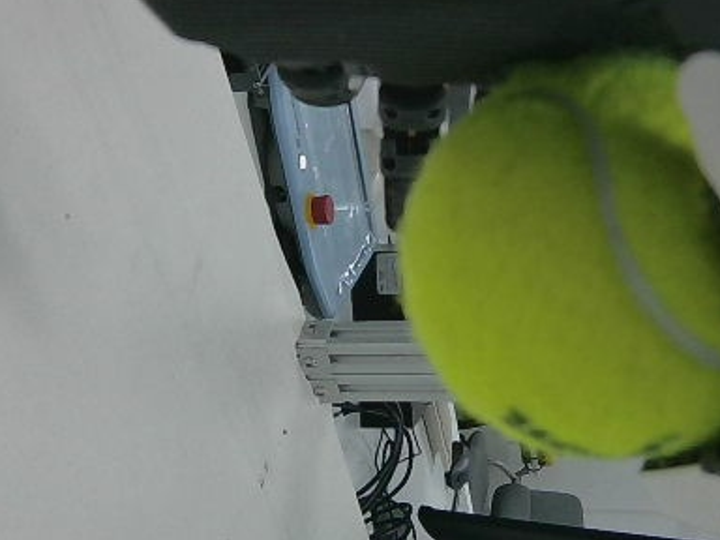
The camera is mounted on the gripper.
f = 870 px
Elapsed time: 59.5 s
**Question:** Give me the range from the camera to the ball located at (582, 304).
**Answer:** The distance from the camera to the ball located at (582, 304) is 4.4 inches.

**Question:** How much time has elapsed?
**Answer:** The elapsed time is 59.5 seconds.

**Question:** How far into the scene is the surface at (263, 370), counting from the camera?
**Answer:** The distance from the camera to the surface at (263, 370) is 24.4 inches.

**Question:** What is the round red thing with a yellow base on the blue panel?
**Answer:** A push button, like an emergency stop

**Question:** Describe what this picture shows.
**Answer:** A close, sideways view from a gripper shows a bright tennis ball beside a pale surface, with a blue panel, a metal frame and cables in the background.

**Question:** Let me check the distance from the ball located at (582, 304) to the surface at (257, 539).
**Answer:** Taking depth into account, the ball located at (582, 304) and the surface at (257, 539) are 20.9 inches apart.

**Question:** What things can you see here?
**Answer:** A tennis ball, a pale surface, a blue panel with a red button, a ridged metal post and black cables.

**Question:** Where along the depth axis is the surface at (257, 539), counting from the camera?
**Answer:** The z-distance from the camera to the surface at (257, 539) is 23.6 inches.

